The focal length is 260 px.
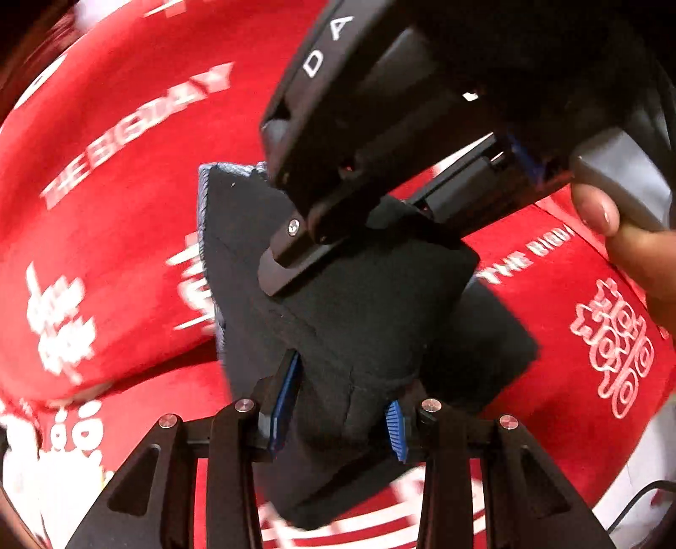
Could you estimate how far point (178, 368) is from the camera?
0.31 metres

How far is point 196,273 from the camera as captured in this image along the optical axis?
0.27 m

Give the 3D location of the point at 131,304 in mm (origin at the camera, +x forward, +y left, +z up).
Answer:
(244, 250, -22)

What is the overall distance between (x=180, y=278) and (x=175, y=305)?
0.03 metres

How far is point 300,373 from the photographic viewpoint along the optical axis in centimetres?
10.4

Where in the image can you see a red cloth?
(118,178)

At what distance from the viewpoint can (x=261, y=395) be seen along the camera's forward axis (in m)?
0.08

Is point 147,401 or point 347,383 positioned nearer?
point 347,383

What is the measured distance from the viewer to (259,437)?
6.6 centimetres

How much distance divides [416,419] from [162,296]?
0.978 feet

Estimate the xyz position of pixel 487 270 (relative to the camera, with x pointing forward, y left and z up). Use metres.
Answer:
(0.330, -0.218, 0.023)

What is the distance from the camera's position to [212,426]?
0.06m

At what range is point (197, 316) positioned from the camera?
28.2 centimetres

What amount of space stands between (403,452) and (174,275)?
0.29m

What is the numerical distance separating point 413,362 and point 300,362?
47 millimetres

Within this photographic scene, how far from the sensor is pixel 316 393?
104 mm

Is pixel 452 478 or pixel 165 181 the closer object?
pixel 452 478

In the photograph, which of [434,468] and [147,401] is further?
[147,401]
